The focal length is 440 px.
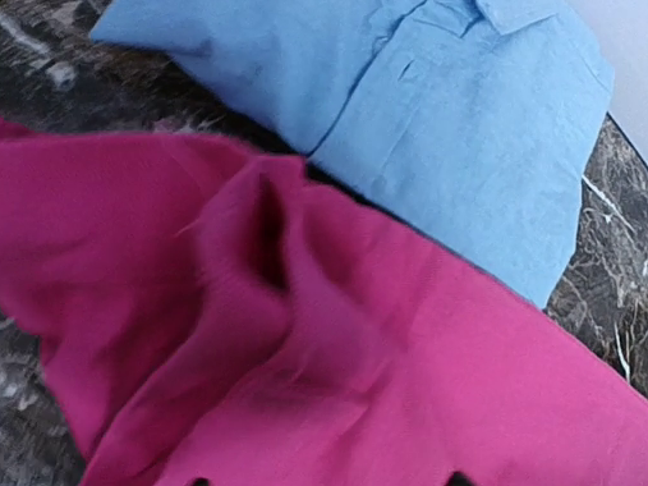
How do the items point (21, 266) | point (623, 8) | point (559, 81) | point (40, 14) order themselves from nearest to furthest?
point (21, 266) → point (40, 14) → point (559, 81) → point (623, 8)

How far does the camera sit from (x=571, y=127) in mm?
237

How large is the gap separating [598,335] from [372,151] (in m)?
0.238

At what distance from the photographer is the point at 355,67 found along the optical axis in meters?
0.182

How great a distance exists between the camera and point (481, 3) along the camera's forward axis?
0.610ft

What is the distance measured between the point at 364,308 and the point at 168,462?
106 millimetres

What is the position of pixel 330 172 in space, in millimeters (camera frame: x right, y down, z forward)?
(3, -31, 193)

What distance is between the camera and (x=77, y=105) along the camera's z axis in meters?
0.169

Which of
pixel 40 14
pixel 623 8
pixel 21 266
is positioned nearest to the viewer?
pixel 21 266

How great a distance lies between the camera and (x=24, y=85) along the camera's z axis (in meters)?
0.160

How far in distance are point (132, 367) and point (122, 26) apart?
0.458 feet

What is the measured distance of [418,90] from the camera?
0.629ft

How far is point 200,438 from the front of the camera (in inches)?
6.23

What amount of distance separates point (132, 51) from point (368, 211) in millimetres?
135

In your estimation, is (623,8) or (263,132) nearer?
(263,132)

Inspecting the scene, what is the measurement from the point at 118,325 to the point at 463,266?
16.2 cm

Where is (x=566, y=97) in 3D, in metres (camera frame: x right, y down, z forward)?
(0.151, -0.092, 0.235)

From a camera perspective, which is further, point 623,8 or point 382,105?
point 623,8

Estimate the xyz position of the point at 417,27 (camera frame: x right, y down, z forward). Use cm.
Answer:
(4.4, -10.2, 18.8)

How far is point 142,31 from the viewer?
15.8 cm

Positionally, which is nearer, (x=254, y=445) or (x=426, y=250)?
(x=254, y=445)

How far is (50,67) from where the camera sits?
0.165 meters

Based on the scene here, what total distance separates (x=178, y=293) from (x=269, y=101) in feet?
0.284
